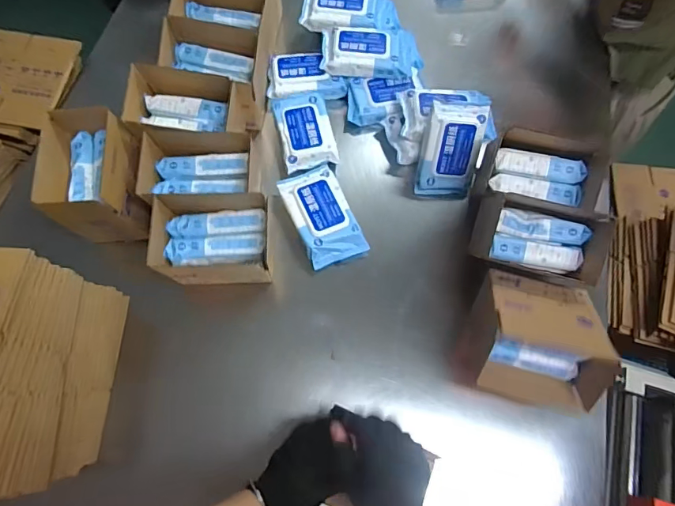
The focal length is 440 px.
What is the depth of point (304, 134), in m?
0.832
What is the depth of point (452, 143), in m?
0.788
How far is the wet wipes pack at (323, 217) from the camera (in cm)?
79.6
